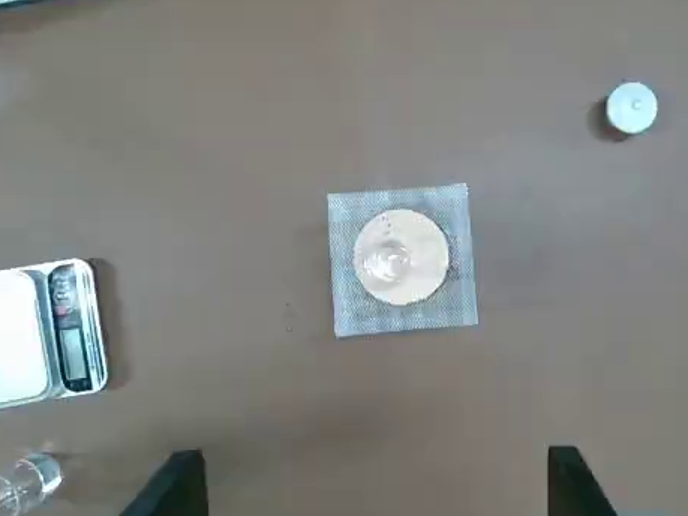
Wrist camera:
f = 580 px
**The round tan disc at column 400, row 252 — how far ahead of the fingertips along the approach axis? Report lengths in m. No need to be exact.**
That'd be 0.35 m.

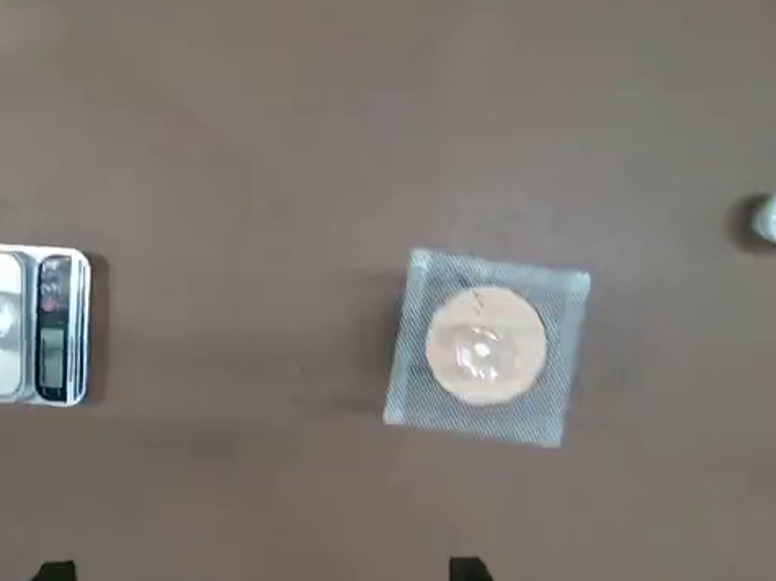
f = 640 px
**The round tan disc at column 486, row 340 — how far ahead of the fingertips along the approach axis? Report lengths in m. No need to be exact.**
That'd be 0.29 m.

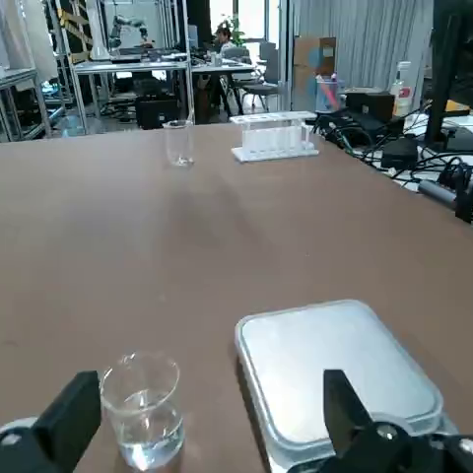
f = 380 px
**The silver-grey square-panned balance at column 288, row 347 — how far ahead of the fingertips along the approach axis? Report lengths in m. No need to be exact.**
That'd be 0.19 m.

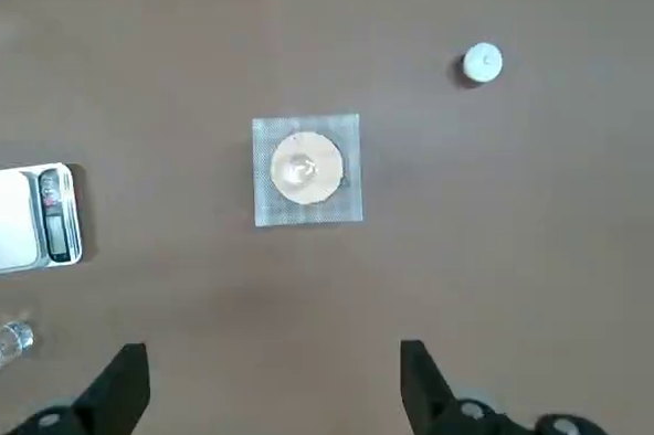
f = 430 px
**The round tan disc at column 306, row 162 — how far ahead of the fingertips along the approach axis? Report lengths in m. No need to be exact.**
That'd be 0.35 m.

